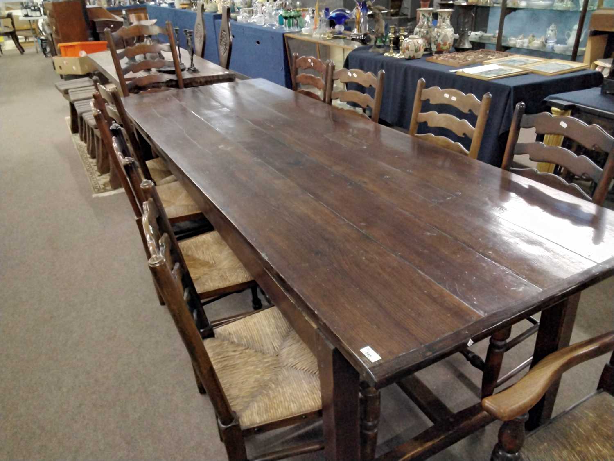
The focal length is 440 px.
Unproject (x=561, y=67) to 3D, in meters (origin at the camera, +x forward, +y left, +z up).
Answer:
(2.61, -1.52, 0.97)

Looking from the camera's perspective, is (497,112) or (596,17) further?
(596,17)

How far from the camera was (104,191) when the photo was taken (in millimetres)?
3182

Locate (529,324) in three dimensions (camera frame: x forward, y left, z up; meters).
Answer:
(1.80, -0.92, -0.39)

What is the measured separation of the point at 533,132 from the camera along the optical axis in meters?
3.51

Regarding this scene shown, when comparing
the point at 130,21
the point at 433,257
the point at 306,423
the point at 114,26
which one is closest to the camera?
the point at 433,257

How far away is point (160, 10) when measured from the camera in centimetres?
727

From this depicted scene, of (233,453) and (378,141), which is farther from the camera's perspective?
(378,141)

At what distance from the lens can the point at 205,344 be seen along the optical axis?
4.09 ft

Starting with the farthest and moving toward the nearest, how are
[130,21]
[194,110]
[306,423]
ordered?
[130,21]
[194,110]
[306,423]

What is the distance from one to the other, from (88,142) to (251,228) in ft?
10.5

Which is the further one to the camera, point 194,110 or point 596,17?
point 596,17

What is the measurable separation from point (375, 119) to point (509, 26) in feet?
8.95

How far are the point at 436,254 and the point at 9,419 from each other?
1589 millimetres

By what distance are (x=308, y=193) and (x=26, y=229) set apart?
2.29 m

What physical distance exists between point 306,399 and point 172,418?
2.30 feet

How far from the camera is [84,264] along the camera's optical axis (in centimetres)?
239

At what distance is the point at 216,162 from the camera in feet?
5.24

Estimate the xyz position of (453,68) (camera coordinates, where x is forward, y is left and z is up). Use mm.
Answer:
(2822, -944, 1046)

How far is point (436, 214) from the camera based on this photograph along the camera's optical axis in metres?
1.18

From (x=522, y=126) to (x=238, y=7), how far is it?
17.2 feet

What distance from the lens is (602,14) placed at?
3.01 metres

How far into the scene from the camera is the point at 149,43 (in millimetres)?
3096
